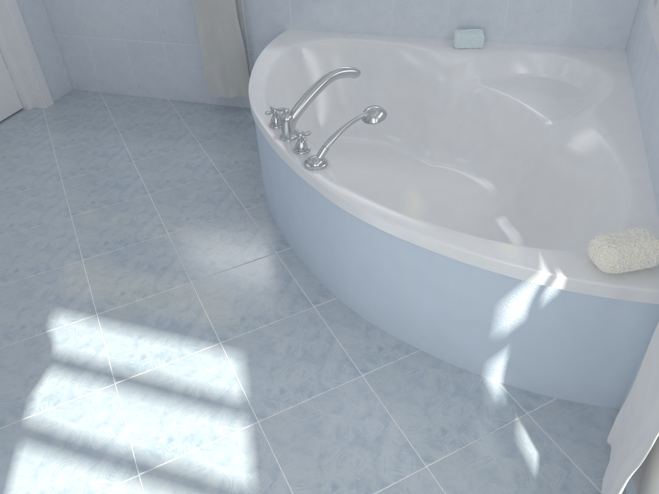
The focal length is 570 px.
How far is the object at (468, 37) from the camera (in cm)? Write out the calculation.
Opposite edges: (453, 38), (484, 38)
Physical size ~ 13.8 cm
Size in pixels = 484 - 453 = 31 px
Distance = focal length * physical size / size in pixels = 570 * 13.8 / 31 = 253.7 cm
